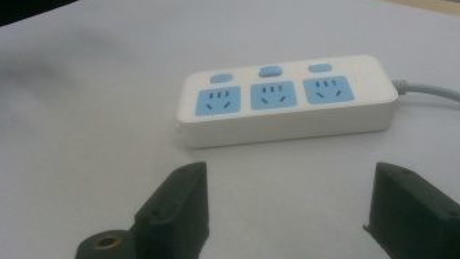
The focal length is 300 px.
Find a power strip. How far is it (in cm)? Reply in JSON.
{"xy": [306, 98], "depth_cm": 22.5}
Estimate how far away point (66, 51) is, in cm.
38.1
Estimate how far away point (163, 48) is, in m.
0.363
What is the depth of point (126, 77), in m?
0.327
